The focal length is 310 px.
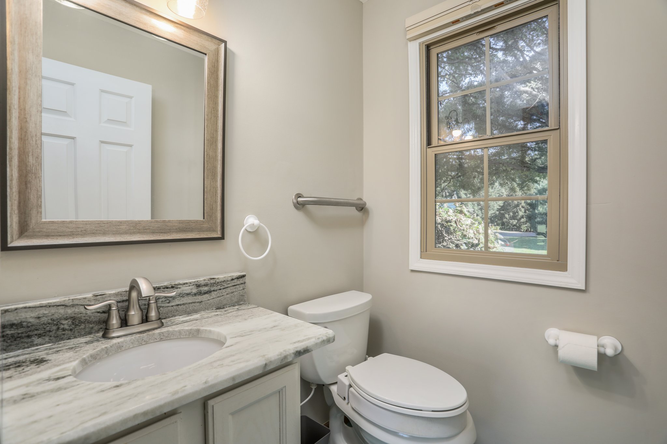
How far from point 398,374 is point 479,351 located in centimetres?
49

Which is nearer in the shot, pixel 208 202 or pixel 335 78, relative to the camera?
pixel 208 202

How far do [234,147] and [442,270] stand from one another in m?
1.15

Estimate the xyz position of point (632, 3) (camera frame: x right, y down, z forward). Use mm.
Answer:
(1094, -798, 1127)

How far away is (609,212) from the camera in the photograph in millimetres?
1170

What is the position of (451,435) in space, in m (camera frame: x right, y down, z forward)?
(0.40, 0.73, 1.05)

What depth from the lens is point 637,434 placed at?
113cm

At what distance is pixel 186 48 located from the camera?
3.66 ft

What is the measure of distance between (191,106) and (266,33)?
534mm

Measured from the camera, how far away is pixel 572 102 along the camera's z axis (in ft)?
4.04

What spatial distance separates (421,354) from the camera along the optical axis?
166 cm

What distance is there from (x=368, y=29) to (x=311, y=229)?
4.22 ft

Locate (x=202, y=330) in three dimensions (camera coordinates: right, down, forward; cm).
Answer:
(-40, 33, 95)

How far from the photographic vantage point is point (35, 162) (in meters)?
0.82

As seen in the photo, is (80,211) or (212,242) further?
(212,242)

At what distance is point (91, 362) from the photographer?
2.56ft

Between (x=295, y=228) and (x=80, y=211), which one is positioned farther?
(x=295, y=228)

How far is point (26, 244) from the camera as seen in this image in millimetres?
809

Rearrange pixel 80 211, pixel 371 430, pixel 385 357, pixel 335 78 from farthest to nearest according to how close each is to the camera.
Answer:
1. pixel 335 78
2. pixel 385 357
3. pixel 371 430
4. pixel 80 211

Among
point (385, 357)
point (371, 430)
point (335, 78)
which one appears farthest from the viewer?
point (335, 78)

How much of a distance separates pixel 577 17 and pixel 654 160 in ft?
2.05

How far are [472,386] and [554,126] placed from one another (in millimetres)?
1242

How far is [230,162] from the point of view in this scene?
49.2 inches
